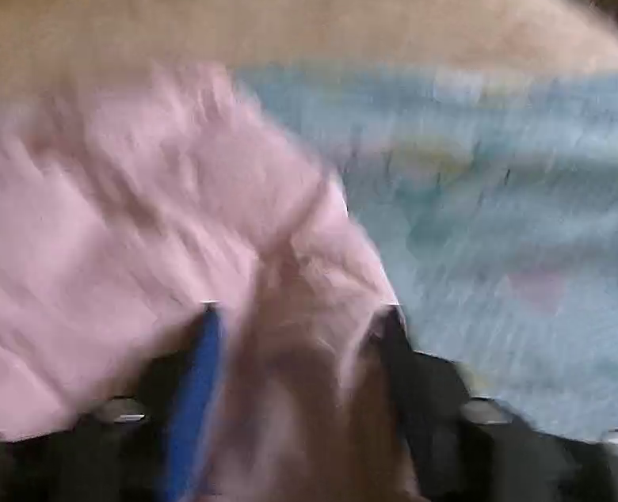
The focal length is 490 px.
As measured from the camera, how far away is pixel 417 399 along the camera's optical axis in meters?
0.09

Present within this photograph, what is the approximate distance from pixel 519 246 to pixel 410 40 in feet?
0.74

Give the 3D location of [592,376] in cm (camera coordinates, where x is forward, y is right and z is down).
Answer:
(15.6, 10.5, 4.9)

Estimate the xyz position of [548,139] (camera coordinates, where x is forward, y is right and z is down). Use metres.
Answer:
(0.237, 0.131, -0.058)

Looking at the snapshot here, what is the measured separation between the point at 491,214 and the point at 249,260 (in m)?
0.12

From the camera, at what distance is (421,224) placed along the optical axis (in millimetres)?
212

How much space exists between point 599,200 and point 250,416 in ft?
0.66

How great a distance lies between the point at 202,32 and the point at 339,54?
0.440ft

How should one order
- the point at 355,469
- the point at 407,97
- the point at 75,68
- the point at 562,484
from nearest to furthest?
the point at 562,484, the point at 355,469, the point at 407,97, the point at 75,68

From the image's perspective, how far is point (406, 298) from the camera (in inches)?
7.31

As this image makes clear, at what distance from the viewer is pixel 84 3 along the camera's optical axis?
43.4 centimetres

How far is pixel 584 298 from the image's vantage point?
0.592 feet

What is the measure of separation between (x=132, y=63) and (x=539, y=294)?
1.017 feet

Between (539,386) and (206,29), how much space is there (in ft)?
1.17

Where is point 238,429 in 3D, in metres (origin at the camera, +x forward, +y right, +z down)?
(0.113, -0.017, 0.044)

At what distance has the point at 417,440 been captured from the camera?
7.6 centimetres

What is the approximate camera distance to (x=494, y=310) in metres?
0.18

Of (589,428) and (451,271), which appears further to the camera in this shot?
(451,271)

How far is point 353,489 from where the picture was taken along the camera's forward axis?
97 mm

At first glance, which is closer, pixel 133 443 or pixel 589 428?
pixel 133 443

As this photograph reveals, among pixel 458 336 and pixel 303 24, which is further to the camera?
pixel 303 24

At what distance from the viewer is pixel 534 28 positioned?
1.272 ft

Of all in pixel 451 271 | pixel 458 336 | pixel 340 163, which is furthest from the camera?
pixel 340 163
